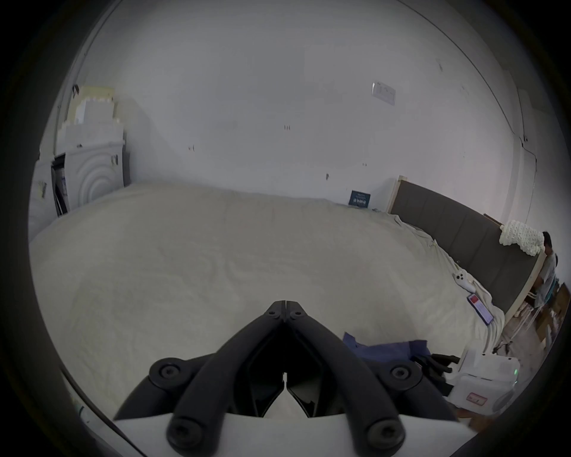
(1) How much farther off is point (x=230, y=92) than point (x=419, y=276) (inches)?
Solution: 14.4 inches
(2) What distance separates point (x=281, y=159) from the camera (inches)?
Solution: 42.5 inches
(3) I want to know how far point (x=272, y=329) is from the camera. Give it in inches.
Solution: 3.0 inches
